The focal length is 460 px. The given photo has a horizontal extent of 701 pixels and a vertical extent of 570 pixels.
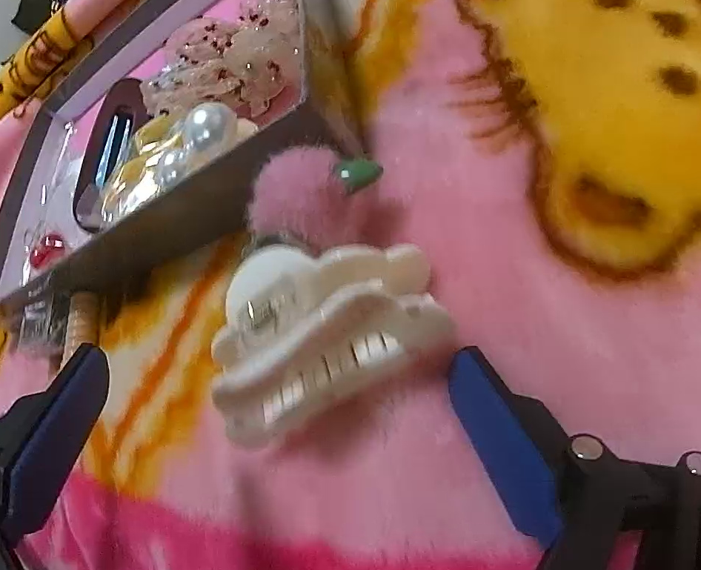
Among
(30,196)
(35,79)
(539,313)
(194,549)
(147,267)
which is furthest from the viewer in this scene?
(35,79)

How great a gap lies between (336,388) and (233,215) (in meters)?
0.09

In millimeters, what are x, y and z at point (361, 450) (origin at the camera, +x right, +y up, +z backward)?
(4, -46, -122)

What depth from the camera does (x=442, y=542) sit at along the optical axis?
0.10 m

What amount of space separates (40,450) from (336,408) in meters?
0.08

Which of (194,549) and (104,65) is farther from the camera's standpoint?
(104,65)

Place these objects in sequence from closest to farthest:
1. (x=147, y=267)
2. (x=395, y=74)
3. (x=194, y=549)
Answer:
(x=194, y=549)
(x=395, y=74)
(x=147, y=267)

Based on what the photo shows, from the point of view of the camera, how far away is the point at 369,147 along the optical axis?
16.3cm

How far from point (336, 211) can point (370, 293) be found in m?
0.03

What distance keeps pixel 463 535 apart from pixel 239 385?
7.0 centimetres

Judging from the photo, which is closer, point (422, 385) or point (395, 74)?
point (422, 385)

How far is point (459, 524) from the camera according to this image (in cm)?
10.1

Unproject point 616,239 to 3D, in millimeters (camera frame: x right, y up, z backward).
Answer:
(68, 9, -101)

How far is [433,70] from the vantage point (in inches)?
6.26

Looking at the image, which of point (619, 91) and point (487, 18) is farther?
point (487, 18)

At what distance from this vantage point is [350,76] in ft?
0.61

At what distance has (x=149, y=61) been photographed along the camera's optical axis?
30.8cm

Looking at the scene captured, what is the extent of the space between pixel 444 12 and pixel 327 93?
73 mm

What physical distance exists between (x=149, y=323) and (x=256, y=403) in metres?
0.10

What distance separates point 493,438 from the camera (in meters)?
0.09

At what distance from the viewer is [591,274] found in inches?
4.04

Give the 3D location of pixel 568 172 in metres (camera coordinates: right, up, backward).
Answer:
(0.062, 0.029, -0.115)

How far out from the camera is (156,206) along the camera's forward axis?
0.512 feet
